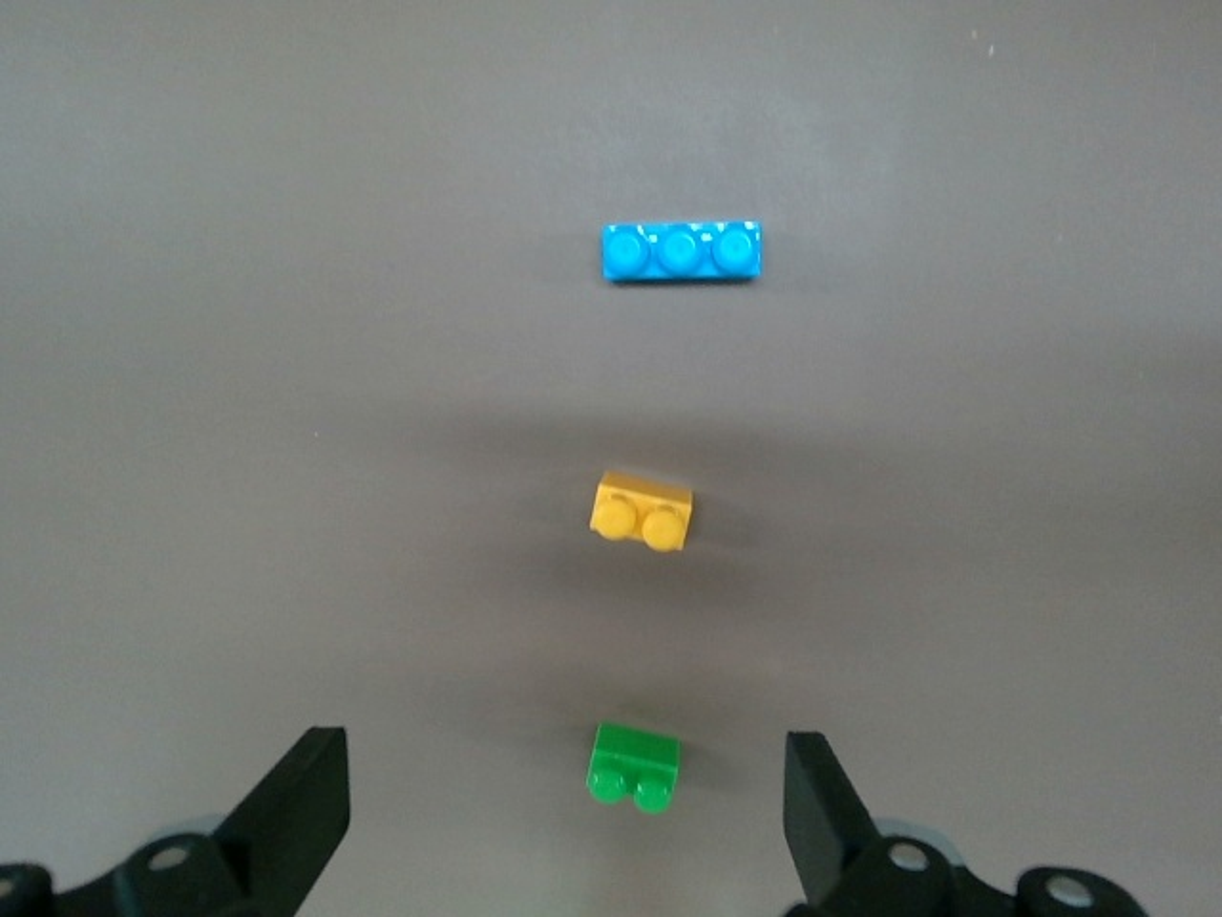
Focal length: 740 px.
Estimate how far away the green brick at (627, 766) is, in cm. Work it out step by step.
True span ~ 6.2 cm
Edges: (590, 759), (676, 777)
Span in pixels = sqrt((676 - 590)**2 + (777 - 759)**2) = 88 px
Depth = focal length * true span / span in pixels = 740 * 6.2 / 88 = 52.1 cm
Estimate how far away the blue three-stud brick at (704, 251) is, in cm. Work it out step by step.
True span ~ 9.1 cm
Edges: (603, 253), (760, 250)
Span in pixels = sqrt((760 - 603)**2 + (253 - 250)**2) = 157 px
Depth = focal length * true span / span in pixels = 740 * 9.1 / 157 = 42.9 cm
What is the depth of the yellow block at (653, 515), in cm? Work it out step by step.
True span ~ 6.1 cm
Edges: (594, 501), (687, 524)
Span in pixels = sqrt((687 - 594)**2 + (524 - 501)**2) = 96 px
Depth = focal length * true span / span in pixels = 740 * 6.1 / 96 = 47.0 cm
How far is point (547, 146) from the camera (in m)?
0.464
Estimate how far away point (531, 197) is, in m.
0.472
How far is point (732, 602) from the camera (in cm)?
52.9
